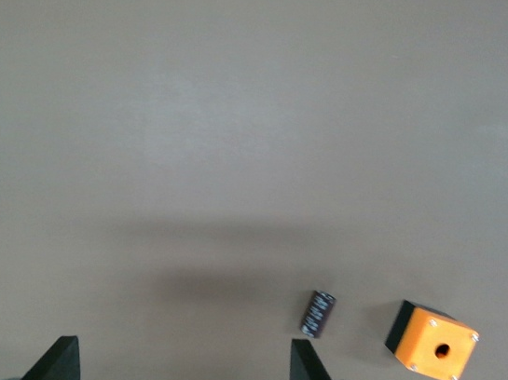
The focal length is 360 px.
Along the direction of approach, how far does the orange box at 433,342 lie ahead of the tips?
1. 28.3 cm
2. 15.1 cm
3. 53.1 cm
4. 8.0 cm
1. 28.3 cm
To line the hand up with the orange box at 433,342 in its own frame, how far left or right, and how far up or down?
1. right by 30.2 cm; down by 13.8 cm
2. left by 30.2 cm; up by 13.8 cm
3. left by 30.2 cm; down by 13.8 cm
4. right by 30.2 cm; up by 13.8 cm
1. right by 30.2 cm; down by 13.8 cm
